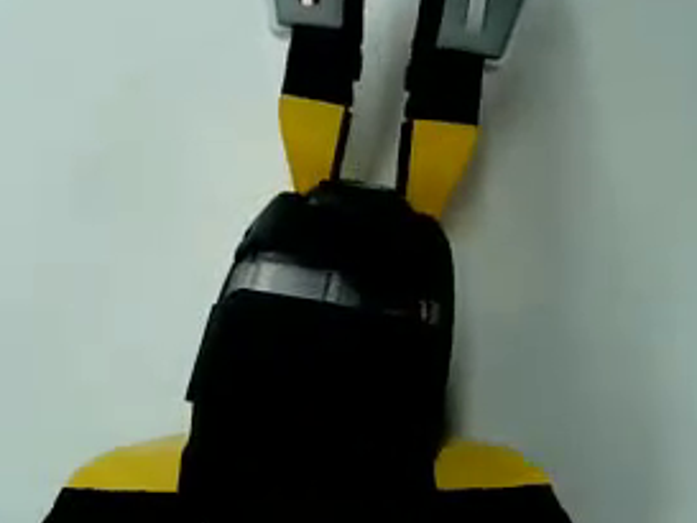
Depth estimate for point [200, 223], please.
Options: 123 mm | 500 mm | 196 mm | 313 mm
196 mm
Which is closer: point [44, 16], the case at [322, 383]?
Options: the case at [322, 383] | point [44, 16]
the case at [322, 383]
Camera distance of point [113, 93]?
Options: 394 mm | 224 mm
224 mm
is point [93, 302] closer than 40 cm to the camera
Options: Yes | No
Yes
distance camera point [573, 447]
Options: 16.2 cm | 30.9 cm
16.2 cm
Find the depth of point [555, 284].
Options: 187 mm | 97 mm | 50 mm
187 mm
